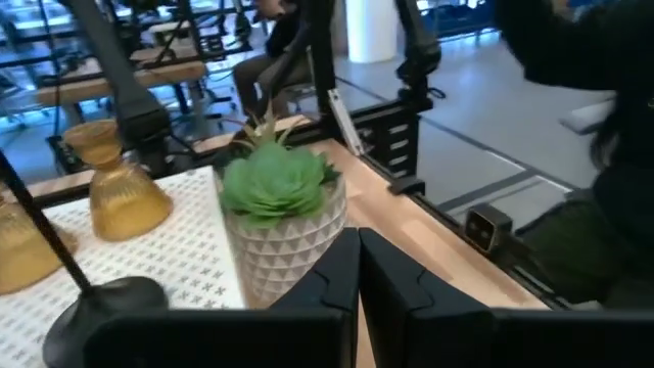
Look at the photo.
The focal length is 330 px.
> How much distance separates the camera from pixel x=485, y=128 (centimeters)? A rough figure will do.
279 cm
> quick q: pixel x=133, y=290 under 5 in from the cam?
No
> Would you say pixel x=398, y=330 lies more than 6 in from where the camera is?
No
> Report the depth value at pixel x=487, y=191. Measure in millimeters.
2040 mm
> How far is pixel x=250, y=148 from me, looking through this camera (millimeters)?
361 mm
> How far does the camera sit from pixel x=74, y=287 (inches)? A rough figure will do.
10 in
